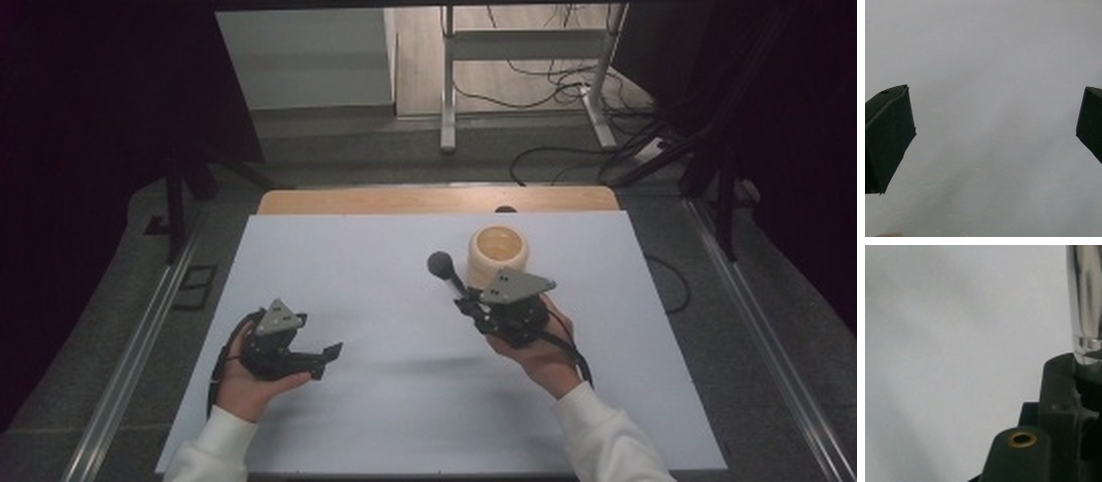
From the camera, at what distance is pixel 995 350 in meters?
0.281

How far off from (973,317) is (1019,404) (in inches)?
3.68

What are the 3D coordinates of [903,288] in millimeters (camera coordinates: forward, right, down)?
(328, -65, -64)

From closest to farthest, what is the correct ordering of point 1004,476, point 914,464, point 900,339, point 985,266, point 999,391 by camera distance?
point 1004,476 < point 914,464 < point 999,391 < point 900,339 < point 985,266

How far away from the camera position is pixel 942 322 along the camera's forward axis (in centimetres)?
30.1

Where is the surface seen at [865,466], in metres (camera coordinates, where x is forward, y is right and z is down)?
(0.223, -0.065, 0.059)

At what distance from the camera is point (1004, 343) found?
0.287 meters

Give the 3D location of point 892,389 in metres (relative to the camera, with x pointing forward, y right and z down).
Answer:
(0.258, -0.059, 0.018)

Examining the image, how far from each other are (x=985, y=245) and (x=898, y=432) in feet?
0.728

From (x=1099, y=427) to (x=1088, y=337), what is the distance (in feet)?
0.075

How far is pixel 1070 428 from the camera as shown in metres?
0.074

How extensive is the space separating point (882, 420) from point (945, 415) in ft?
0.124

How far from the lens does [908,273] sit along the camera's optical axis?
341 mm

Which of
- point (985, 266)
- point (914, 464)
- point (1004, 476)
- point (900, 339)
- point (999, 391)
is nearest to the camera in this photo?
point (1004, 476)

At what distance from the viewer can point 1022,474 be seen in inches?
2.41

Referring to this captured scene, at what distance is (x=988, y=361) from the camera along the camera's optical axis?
10.78 inches

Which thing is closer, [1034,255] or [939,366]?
[939,366]

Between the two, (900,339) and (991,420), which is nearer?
(991,420)

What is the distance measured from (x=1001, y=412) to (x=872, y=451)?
0.079 meters

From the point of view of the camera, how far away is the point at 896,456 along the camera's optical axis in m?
0.226

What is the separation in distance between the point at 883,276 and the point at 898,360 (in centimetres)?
9.9

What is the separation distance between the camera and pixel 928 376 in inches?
10.42

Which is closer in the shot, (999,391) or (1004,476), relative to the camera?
(1004,476)
